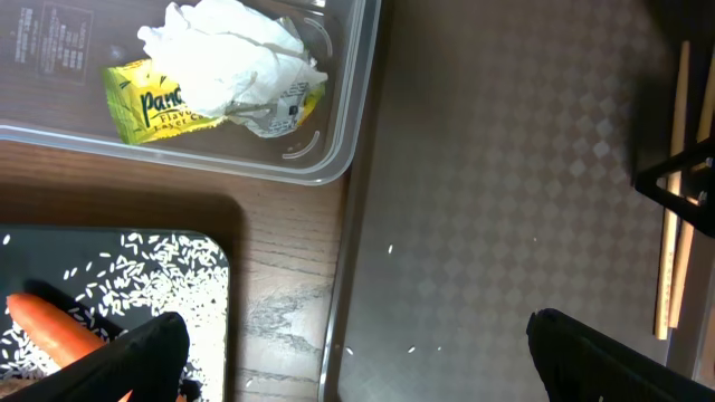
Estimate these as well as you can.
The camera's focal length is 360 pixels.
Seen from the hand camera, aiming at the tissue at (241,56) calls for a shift up.
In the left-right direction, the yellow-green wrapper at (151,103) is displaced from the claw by 0.135 m left.
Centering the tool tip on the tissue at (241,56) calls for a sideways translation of 0.069 m left.
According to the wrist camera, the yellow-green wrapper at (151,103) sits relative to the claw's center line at 0.027 m up.
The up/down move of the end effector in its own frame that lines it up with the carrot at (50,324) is 0.098 m down.
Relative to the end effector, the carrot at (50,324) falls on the left.
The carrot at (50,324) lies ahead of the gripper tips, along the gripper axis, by 0.099 m.
